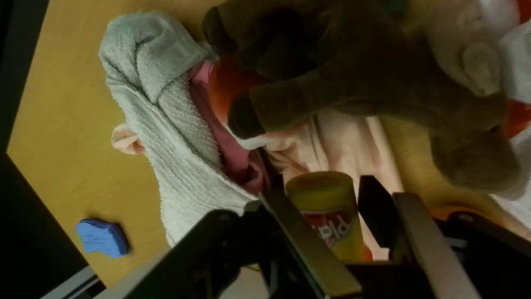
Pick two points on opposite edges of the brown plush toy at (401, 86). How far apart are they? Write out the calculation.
True size ≈ 18.0 cm
Opposite edges: (210, 44), (505, 109)
Size in the image = sqrt((505 - 210)^2 + (109 - 44)^2) = 302 px
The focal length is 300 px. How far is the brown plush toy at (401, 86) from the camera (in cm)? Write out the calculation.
Depth = focal length * true size / size in the image = 300 * 18.0 / 302 = 17.9 cm
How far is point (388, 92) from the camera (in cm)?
17.5
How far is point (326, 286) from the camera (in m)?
0.07
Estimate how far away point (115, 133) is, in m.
0.38
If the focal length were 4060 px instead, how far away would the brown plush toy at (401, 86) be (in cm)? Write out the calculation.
Depth = focal length * true size / size in the image = 4060 * 18.0 / 302 = 242.0 cm
